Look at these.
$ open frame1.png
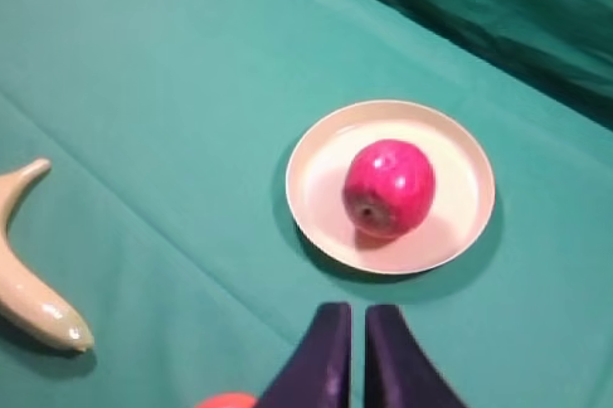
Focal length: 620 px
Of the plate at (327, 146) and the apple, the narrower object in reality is the apple.
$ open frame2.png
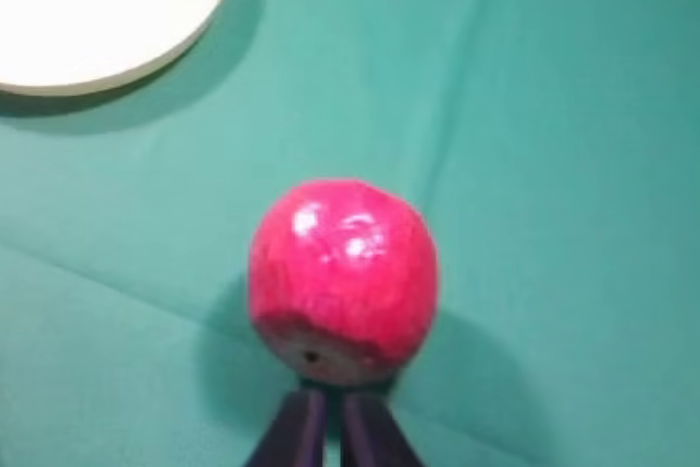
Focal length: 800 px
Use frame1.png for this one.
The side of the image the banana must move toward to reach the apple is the right.
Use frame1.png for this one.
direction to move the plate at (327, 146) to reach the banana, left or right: left
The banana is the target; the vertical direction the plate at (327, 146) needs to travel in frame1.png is down.
